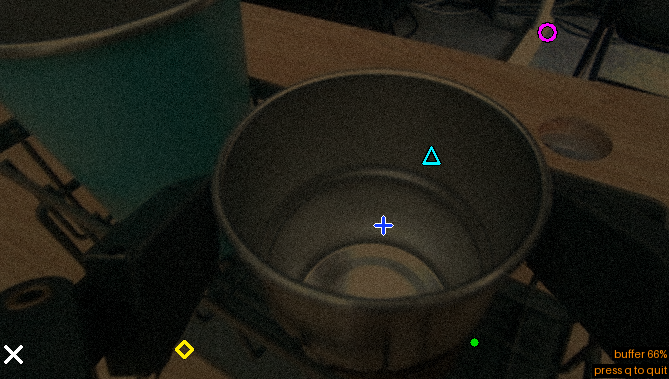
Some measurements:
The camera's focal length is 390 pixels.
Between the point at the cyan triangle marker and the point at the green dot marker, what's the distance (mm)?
80 millimeters
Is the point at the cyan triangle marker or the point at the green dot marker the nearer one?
the point at the cyan triangle marker
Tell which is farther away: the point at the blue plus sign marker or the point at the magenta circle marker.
the point at the magenta circle marker
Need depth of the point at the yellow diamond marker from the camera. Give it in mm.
194 millimeters
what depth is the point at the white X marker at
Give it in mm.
47 millimeters
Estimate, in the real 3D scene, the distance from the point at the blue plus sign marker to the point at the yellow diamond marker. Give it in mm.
127 millimeters
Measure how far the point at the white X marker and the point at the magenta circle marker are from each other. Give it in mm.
1879 millimeters
